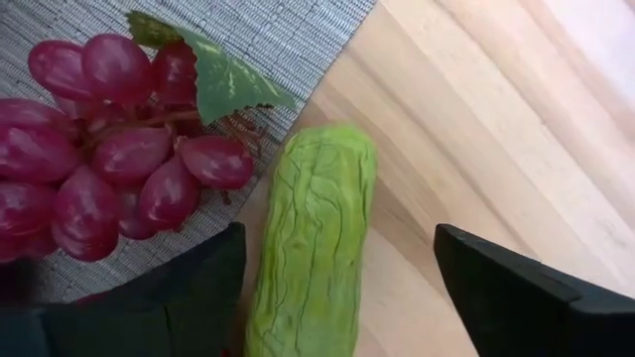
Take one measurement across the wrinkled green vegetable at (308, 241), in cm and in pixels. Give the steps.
True size ≈ 3.2 cm
Edges: (264, 237), (362, 247)
Apparent size = √((362 - 264)² + (247 - 237)²) = 99 px
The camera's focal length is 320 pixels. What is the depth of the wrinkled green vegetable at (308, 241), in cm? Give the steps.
Distance from the camera = focal length × true size / apparent size = 320 × 3.2 / 99 = 10.3 cm
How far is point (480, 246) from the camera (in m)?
0.086
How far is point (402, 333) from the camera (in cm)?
13.6
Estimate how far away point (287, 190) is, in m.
0.103
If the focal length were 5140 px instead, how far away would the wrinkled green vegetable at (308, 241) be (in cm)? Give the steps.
Distance from the camera = focal length × true size / apparent size = 5140 × 3.2 / 99 = 166.1 cm
